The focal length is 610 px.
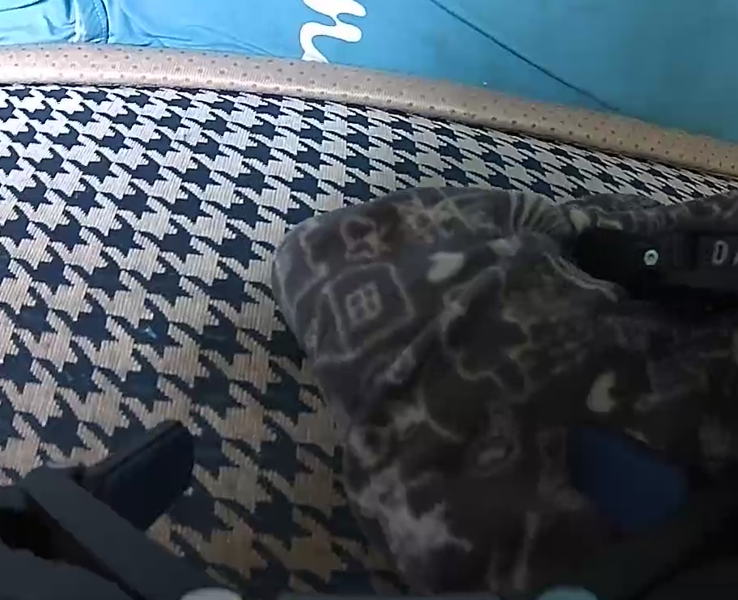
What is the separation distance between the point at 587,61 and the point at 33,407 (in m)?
0.373

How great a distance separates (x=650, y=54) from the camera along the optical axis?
363 mm

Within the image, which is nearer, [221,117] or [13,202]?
[13,202]

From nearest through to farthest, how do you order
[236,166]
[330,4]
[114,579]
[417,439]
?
[114,579] → [417,439] → [236,166] → [330,4]

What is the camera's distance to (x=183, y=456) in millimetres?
128

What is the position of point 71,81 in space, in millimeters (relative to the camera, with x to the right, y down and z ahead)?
(-174, -126, 305)

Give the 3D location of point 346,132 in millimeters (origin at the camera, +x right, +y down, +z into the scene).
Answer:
(-12, -89, 312)

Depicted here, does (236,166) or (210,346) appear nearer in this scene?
(210,346)

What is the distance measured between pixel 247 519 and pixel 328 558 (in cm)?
2.7

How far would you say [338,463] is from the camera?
0.631 ft

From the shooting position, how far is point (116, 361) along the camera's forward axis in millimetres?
200

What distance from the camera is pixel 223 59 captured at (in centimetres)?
32.1

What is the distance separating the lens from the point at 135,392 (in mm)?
194

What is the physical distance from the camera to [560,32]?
0.351 m

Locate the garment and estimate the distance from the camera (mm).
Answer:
(498,359), 148 mm

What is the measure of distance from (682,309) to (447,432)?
0.090 meters

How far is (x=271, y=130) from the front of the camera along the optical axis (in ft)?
0.984

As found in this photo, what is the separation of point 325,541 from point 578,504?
8.2cm
